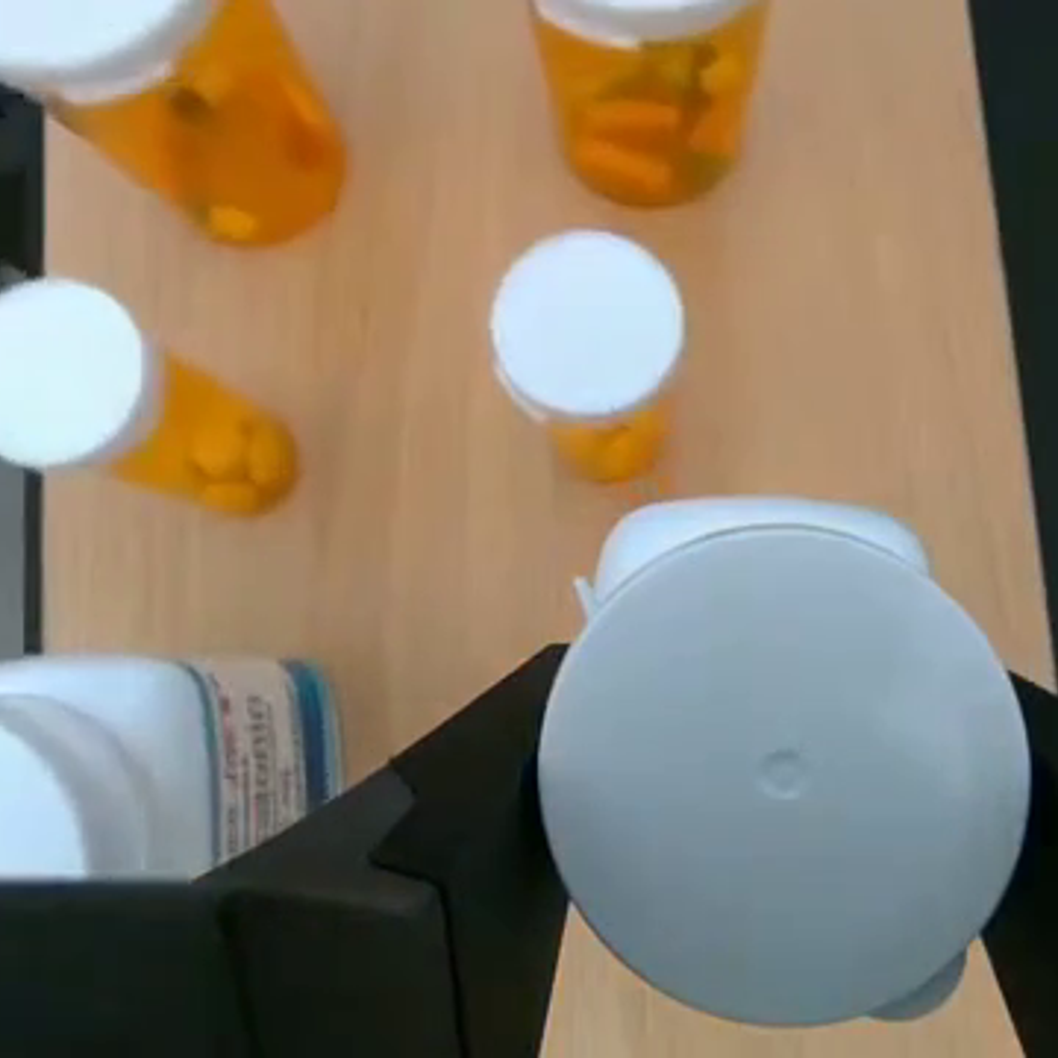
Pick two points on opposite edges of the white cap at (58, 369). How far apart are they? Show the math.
Physical size ≈ 2.6 cm
Edges: (58, 280), (58, 465)
Size in pixels = 465 − 280 = 185 px
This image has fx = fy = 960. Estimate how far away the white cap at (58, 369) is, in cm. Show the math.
Depth = focal length × physical size ÷ size in pixels = 960 × 2.6 ÷ 185 = 13.5 cm
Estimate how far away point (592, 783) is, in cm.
7.8
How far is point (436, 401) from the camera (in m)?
0.19
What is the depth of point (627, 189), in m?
0.19
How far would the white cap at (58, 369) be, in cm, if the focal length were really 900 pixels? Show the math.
Depth = focal length × physical size ÷ size in pixels = 900 × 2.6 ÷ 185 = 12.6 cm
